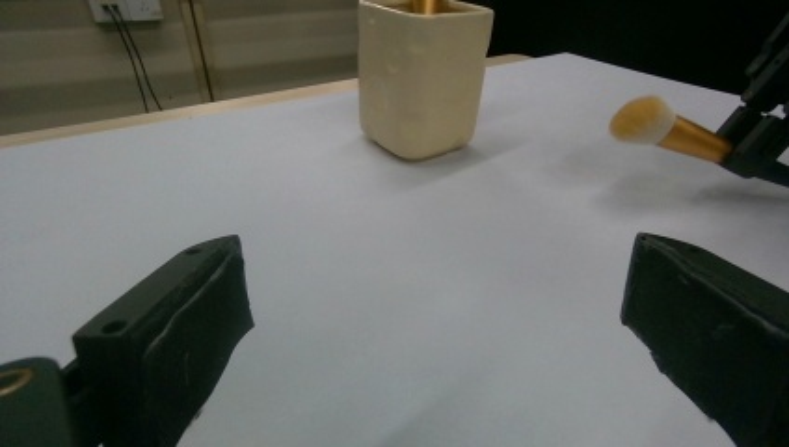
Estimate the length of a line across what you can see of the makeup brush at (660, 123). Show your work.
Physical span ≈ 7.3 cm
Opposite edges: (616, 113), (722, 138)
Span in pixels = √((722 − 616)² + (138 − 113)²) = 109 px
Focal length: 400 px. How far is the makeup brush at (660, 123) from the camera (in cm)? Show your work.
Distance = focal length × physical span / span in pixels = 400 × 7.3 / 109 = 26.8 cm
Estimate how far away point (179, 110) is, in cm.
45.5
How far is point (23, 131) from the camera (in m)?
1.115
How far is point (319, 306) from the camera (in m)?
0.198
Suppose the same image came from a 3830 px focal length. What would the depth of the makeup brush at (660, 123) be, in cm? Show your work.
Distance = focal length × physical span / span in pixels = 3830 × 7.3 / 109 = 256.5 cm
